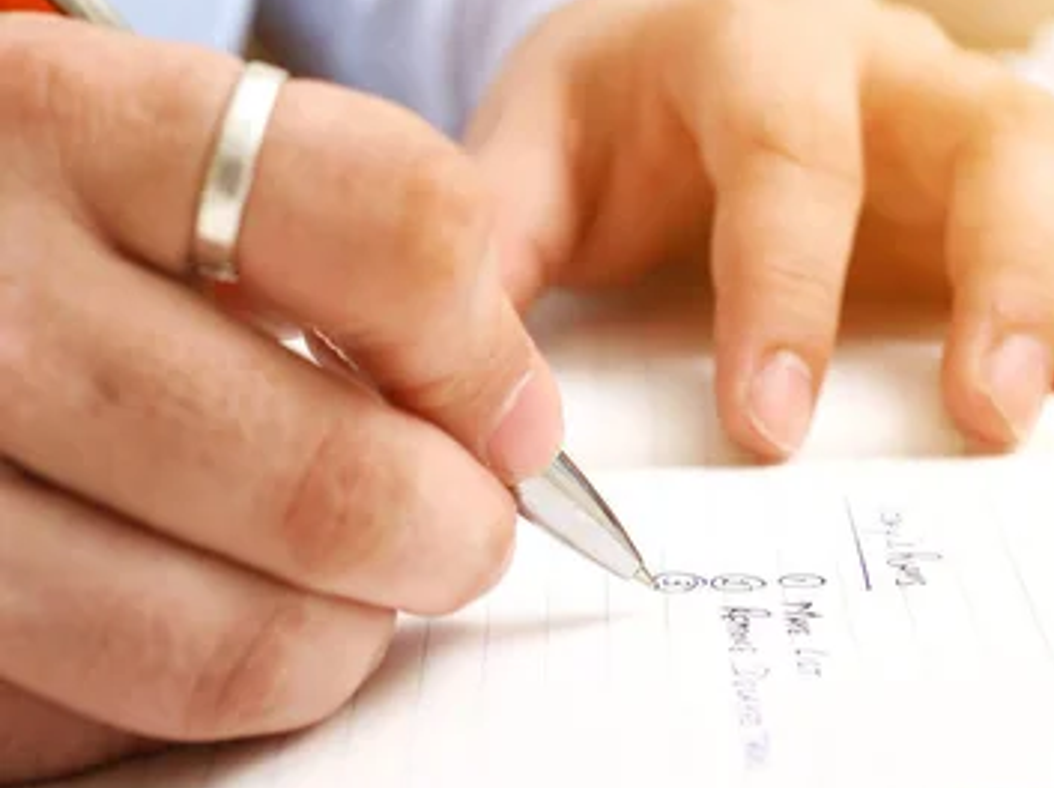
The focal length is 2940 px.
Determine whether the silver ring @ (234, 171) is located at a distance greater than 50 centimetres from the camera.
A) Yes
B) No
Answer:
B
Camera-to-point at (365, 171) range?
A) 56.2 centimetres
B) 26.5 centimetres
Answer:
B
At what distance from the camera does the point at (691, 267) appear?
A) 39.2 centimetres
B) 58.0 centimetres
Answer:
A
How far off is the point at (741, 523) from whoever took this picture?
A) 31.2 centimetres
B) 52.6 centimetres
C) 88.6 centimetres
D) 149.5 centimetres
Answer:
A
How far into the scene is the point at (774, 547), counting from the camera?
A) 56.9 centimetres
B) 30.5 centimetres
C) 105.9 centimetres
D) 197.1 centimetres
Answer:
B
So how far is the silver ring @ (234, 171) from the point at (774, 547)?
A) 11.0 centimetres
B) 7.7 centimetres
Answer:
B
